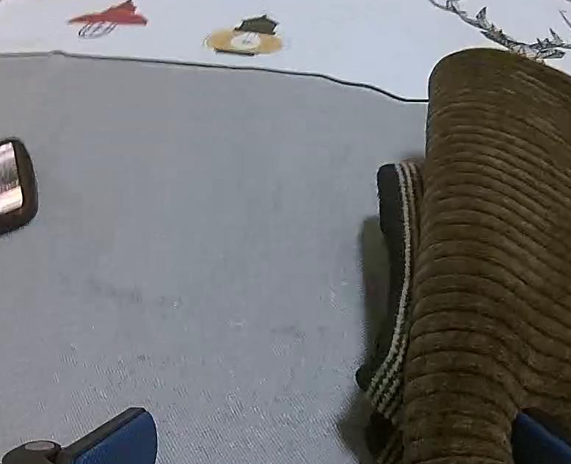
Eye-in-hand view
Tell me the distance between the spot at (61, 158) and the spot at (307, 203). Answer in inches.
Around 6.1 inches, point to point.

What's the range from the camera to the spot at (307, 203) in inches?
Depth: 11.3 inches.

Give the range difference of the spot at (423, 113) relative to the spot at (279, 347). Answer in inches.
I'd say 4.9 inches.

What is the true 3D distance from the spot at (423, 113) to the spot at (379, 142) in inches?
Around 1.9 inches.

